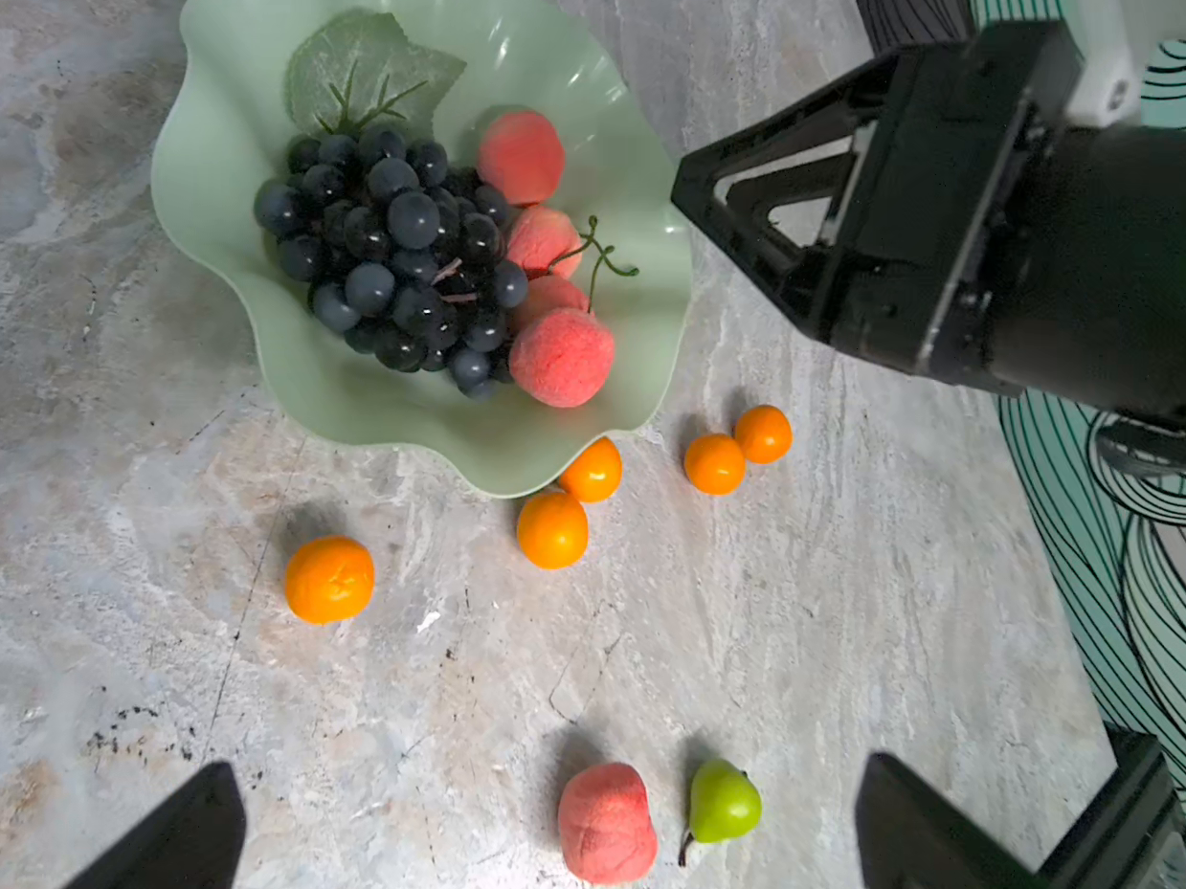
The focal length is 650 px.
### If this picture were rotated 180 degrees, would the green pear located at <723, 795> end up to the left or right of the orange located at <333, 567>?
Left.

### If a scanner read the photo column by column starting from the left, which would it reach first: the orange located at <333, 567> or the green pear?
The orange.

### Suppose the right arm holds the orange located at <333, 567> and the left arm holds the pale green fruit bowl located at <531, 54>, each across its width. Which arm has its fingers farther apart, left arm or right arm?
Left arm.

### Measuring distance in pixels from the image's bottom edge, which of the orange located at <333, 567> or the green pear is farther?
The orange.

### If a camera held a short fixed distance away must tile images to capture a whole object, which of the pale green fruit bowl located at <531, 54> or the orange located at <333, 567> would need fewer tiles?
The orange.

